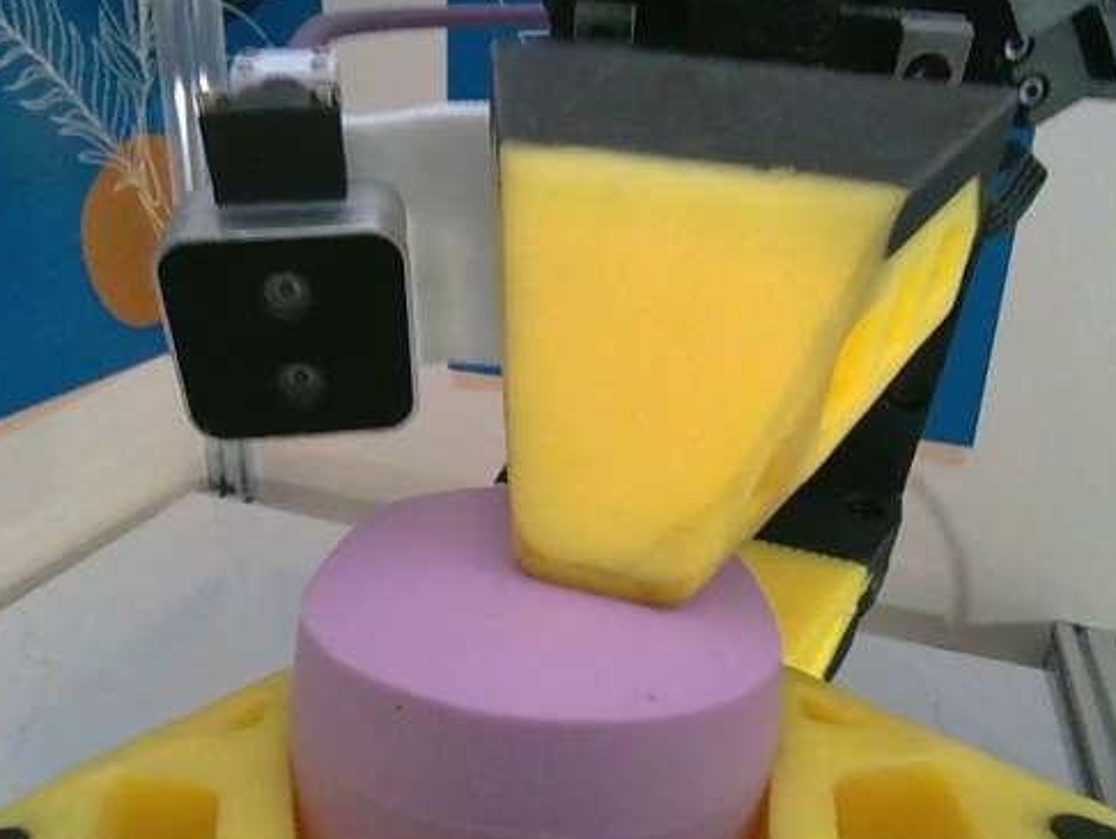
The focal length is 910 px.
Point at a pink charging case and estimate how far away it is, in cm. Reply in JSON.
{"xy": [533, 759], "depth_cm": 5.6}
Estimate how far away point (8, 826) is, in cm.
6.0
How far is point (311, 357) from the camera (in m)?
0.155
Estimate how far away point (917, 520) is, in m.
0.670
